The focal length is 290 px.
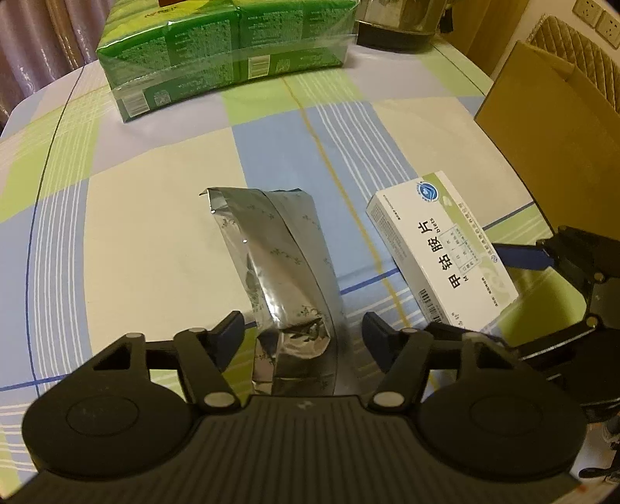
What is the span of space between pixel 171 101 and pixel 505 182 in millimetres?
358

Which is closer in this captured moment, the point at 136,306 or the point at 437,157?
the point at 136,306

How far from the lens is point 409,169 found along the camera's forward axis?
0.239 metres

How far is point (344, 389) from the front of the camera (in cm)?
16.2

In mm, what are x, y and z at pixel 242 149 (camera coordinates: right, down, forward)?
(-52, -83, 231)

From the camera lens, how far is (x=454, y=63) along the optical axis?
355mm

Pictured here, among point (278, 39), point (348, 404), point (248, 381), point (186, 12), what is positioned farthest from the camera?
point (278, 39)

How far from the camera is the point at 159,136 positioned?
0.232 meters

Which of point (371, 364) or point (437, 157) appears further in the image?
point (437, 157)

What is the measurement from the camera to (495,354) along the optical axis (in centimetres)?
7.3

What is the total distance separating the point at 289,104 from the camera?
0.852ft

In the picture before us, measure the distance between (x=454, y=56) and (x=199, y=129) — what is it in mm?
441

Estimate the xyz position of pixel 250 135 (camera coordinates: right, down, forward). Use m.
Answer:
(-0.048, -0.098, 0.238)

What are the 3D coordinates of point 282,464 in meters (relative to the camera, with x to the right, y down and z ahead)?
(-0.004, 0.039, 0.042)

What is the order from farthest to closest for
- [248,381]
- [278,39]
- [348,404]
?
[278,39]
[248,381]
[348,404]

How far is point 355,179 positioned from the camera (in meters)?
0.227

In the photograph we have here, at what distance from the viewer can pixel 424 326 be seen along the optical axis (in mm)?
182

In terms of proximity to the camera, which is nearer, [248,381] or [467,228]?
[248,381]

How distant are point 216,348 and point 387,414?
71 millimetres

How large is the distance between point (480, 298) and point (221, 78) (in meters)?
0.302

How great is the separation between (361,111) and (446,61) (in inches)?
9.81

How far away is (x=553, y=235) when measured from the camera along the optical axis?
23.0 centimetres

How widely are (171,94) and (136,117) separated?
46 mm
